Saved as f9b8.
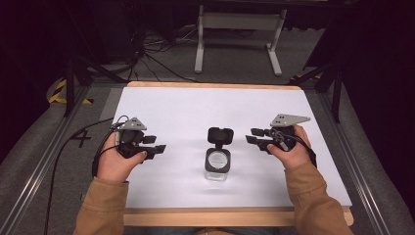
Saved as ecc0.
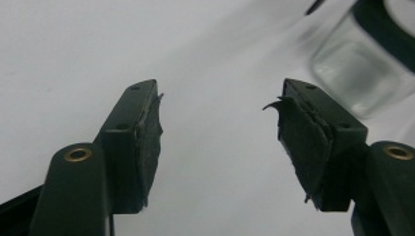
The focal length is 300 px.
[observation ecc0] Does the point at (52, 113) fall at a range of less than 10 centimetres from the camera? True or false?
false

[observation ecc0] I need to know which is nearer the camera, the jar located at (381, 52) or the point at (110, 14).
the jar located at (381, 52)

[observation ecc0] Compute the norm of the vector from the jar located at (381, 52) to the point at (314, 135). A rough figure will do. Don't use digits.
fourteen centimetres

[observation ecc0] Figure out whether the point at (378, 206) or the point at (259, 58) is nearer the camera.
the point at (378, 206)

